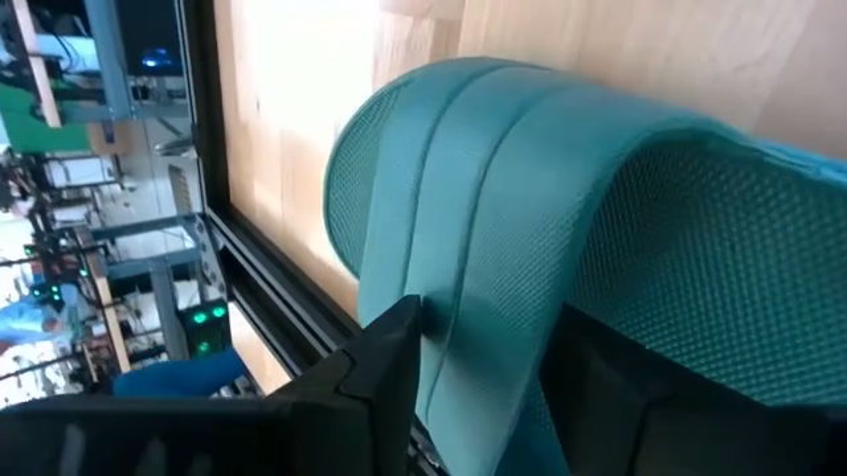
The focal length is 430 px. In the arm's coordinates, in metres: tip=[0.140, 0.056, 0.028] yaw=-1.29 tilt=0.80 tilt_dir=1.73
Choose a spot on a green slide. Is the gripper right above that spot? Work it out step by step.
Green slide: at (536, 192)
Spot straight below the gripper: (467, 316)
Offset right in the image ≈ 0.024 m
Offset up in the image ≈ 0.036 m
Image right, in the arm's axes = (cos(yaw), sin(yaw)) = (cos(-1.29), sin(-1.29)) = (0.277, -0.961)
Image up, in the arm's axes = (-sin(yaw), cos(yaw)) = (0.961, 0.277)
Move = offset right × image right + offset up × image up = 0.024 × (0.277, -0.961) + 0.036 × (0.961, 0.277) = (0.041, -0.013) m
Goal = tip + move = (0.140, 0.056) + (0.041, -0.013) = (0.181, 0.043) m
Distance to move = √(0.041² + (-0.013)²) = 0.043 m
Lined up (within 0.02 m)? 0.043 ≥ 0.02, so no
